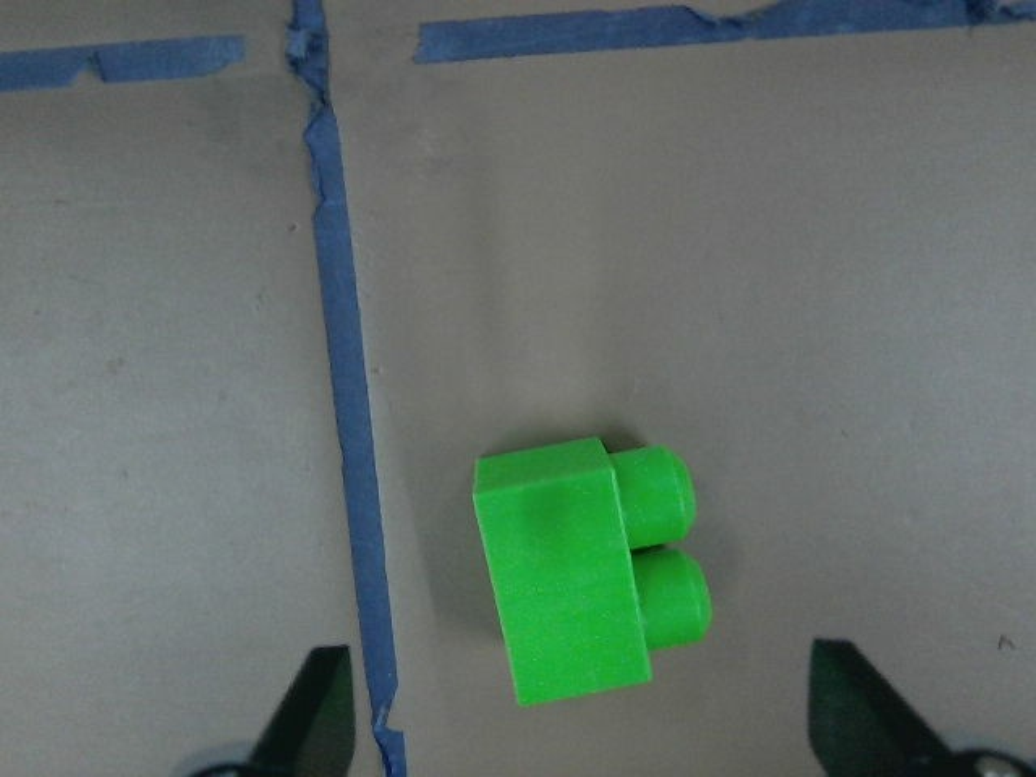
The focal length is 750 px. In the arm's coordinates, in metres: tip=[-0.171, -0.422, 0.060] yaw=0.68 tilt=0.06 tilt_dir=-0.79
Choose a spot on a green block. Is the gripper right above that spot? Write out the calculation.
Green block: pixel (575, 585)
Where the gripper would land: (567, 590)
Gap right in the picture ≈ 0.002 m
Gap up in the picture ≈ 0.001 m
Picture right, in the arm's axes = (cos(yaw), sin(yaw)) = (cos(0.68), sin(0.68)) = (0.778, 0.629)
Picture up, in the arm's axes = (-sin(yaw), cos(yaw)) = (-0.629, 0.778)
Move = gap right · picture right + gap up · picture up = 0.002 · (0.778, 0.629) + 0.001 · (-0.629, 0.778) = (0.001, 0.002) m
Goal = tip + move = (-0.171, -0.422) + (0.001, 0.002) = (-0.170, -0.420) m
Length of the move = √(0.001² + 0.002²) = 0.002 m
Lined up (within 0.02 m)? 0.002 < 0.02, so yes
